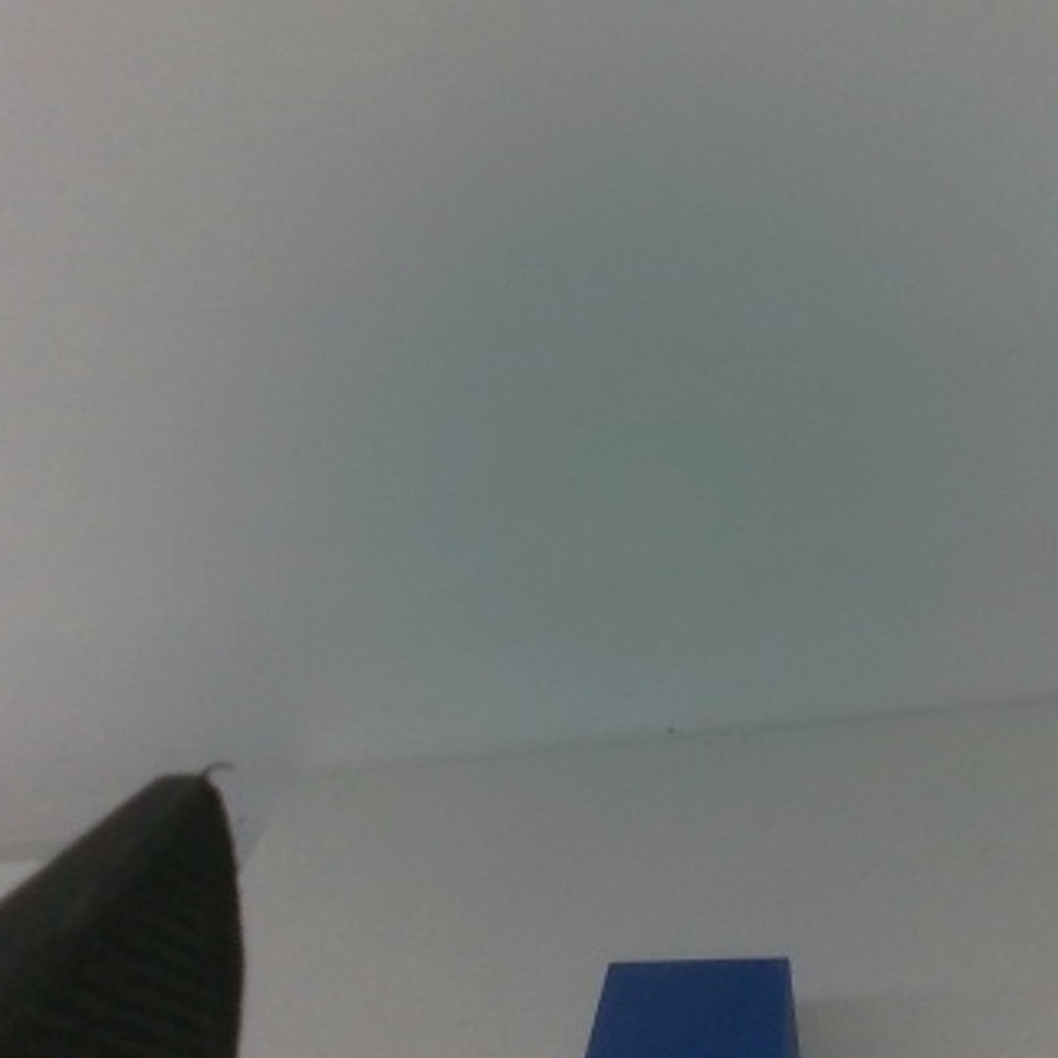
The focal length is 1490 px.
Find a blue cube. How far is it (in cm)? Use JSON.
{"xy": [694, 1016], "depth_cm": 38.4}
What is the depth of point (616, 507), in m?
0.628
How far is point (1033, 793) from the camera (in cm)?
57.8
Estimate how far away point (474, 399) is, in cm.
61.4
